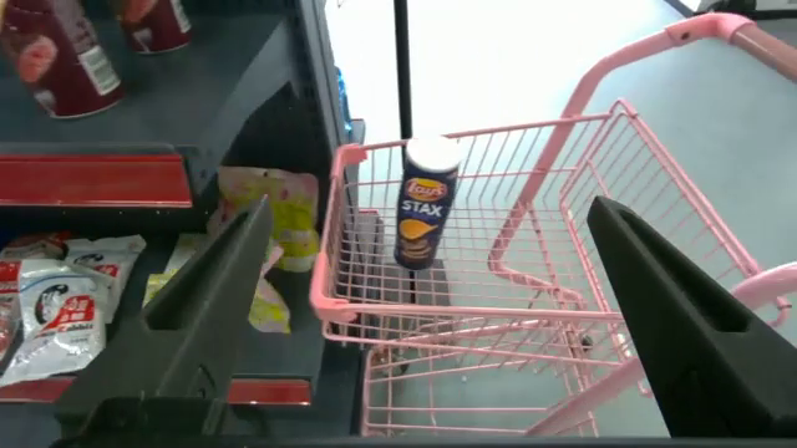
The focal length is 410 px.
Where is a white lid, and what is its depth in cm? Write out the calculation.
Pixel: (432, 151)
Edge pixels: (406, 154), (461, 154)
Size in the image = 461 - 406 = 55 px
Actual size ≈ 6.7 cm
Depth = focal length · actual size / size in the image = 410 · 6.7 / 55 = 49.9 cm
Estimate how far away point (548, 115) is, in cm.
204.8
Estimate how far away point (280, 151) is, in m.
0.655
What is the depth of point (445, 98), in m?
2.230
